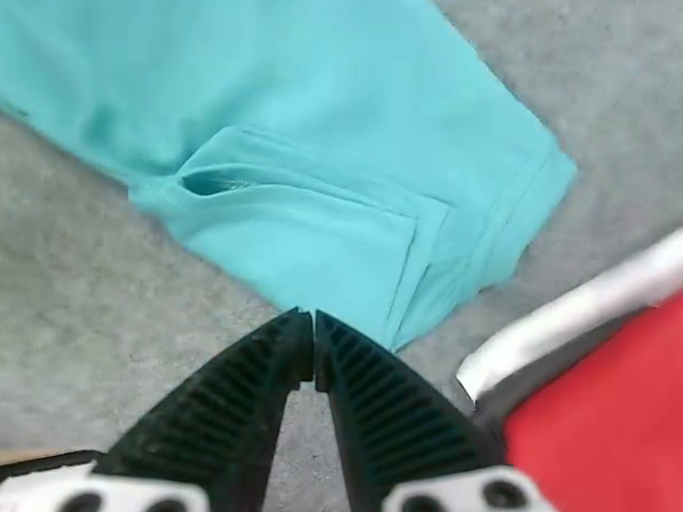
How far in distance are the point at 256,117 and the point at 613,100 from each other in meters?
0.16

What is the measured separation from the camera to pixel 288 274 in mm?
247

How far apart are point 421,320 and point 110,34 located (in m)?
0.19

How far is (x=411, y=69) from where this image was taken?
0.22m

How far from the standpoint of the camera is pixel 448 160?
0.770 feet

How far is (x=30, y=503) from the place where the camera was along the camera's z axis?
73 mm

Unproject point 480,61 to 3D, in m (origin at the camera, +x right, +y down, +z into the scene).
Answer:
(0.059, -0.083, 0.222)

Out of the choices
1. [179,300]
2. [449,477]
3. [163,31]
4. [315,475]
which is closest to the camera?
[449,477]

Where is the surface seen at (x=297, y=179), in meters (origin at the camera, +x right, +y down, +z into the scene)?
(-0.020, -0.034, 0.233)

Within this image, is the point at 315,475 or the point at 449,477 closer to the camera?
the point at 449,477

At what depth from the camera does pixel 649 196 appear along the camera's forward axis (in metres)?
0.25

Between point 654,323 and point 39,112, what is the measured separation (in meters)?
0.28

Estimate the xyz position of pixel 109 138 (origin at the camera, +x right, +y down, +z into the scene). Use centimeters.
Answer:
(-9.9, -5.0, 22.2)

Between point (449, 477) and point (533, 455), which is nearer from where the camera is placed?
point (449, 477)

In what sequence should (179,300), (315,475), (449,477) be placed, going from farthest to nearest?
1. (315,475)
2. (179,300)
3. (449,477)

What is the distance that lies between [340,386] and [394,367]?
0.041ft

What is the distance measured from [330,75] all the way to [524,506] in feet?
0.61

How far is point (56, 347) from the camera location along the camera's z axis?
0.25 m

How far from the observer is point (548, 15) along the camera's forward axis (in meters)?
0.22

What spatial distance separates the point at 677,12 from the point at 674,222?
0.313 ft

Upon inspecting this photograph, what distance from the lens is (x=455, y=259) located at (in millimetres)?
251

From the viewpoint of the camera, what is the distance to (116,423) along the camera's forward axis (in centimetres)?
26.7

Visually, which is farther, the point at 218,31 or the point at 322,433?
the point at 322,433
